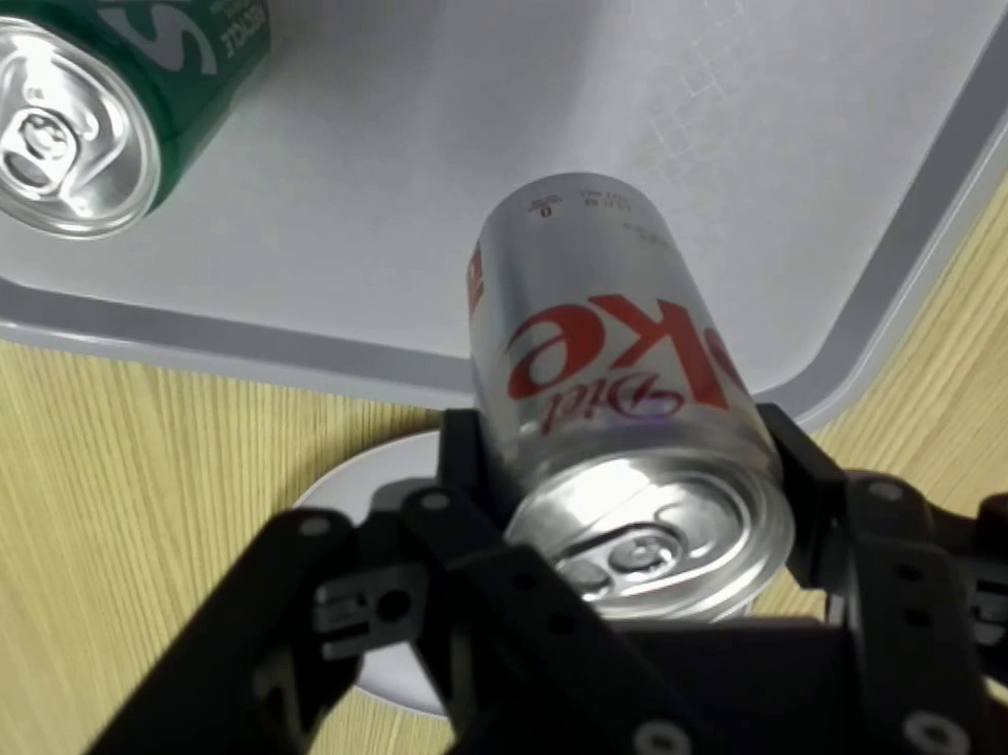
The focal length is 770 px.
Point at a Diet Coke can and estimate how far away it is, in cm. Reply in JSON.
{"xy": [628, 441], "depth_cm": 12.6}
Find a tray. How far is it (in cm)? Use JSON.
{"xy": [811, 122], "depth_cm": 27.2}
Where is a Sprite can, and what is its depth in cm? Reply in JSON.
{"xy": [81, 83], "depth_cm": 17.3}
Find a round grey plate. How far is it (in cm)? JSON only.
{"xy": [395, 682], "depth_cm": 49.6}
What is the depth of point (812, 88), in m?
0.265
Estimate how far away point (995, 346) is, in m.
0.328
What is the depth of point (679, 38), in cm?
25.8
